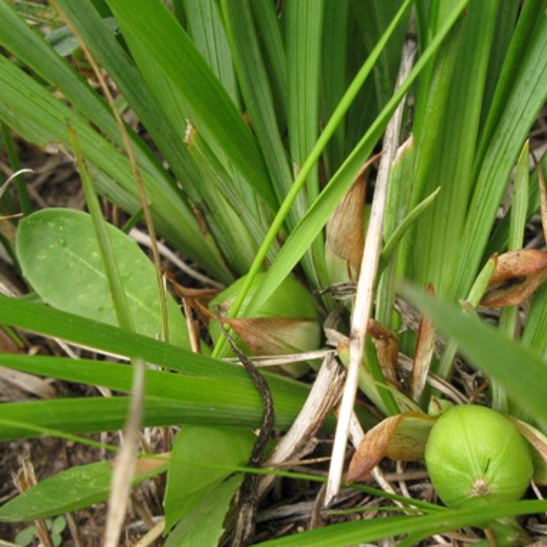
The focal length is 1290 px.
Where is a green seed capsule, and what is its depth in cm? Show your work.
Location: (477, 457)
Edges: (430, 431), (526, 487)
Size in the image = √((526 − 430)² + (487 − 431)²) = 111 px
Physical size ≈ 1.7 cm
Depth = focal length × physical size / size in the image = 1290 × 1.7 / 111 = 19.8 cm
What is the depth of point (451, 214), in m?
0.21
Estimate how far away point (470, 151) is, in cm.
20.8
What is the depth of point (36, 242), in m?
0.22
